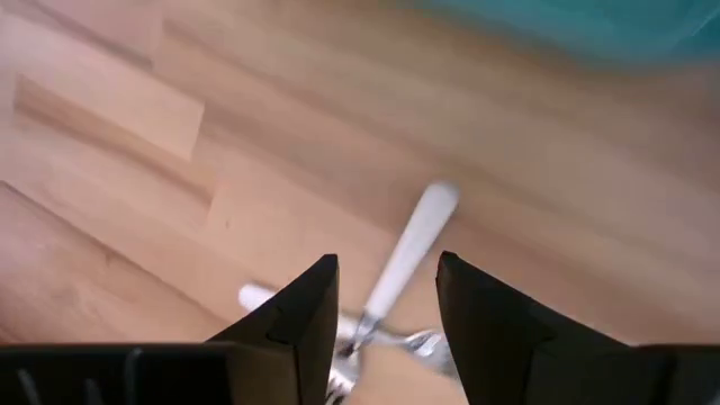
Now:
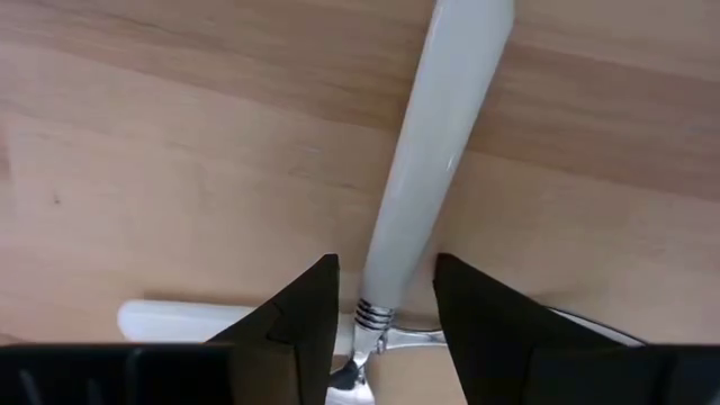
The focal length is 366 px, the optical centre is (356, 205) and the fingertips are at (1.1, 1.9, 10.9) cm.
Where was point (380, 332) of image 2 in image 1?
[371, 331]
